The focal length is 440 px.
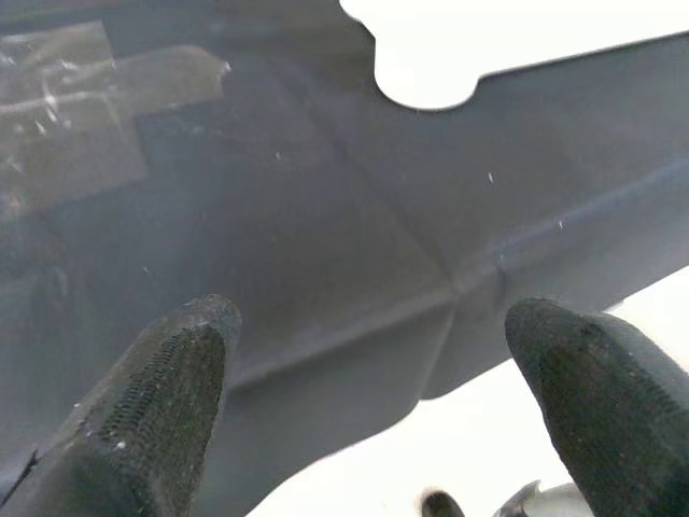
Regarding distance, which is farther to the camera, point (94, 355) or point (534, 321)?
point (94, 355)

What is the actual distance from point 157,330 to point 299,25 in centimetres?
25.1

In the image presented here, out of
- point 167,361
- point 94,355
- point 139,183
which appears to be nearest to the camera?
point 167,361

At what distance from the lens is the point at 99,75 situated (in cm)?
23.9

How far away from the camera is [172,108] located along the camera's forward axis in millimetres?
223

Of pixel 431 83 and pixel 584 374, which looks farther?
pixel 431 83

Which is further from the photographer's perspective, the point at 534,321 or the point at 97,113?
the point at 97,113

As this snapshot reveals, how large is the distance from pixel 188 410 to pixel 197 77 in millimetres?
215

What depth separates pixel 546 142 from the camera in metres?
0.215

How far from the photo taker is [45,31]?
0.864 ft

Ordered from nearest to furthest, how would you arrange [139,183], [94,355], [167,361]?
[167,361], [94,355], [139,183]

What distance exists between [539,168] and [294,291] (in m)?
0.130

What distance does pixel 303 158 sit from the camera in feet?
0.667

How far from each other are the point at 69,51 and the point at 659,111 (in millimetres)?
331

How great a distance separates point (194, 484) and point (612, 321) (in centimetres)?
7.7

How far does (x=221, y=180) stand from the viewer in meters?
0.194

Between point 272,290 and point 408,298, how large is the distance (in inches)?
2.02

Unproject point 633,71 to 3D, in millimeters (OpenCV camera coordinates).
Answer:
(166, -107, 253)

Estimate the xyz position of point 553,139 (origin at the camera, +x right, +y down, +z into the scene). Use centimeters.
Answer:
(10.3, -5.8, 21.7)

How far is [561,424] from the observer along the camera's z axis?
3.12 inches

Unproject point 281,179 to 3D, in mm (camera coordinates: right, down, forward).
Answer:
(-29, -34, 196)

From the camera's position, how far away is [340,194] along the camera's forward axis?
0.192m

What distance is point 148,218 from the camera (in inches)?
7.10
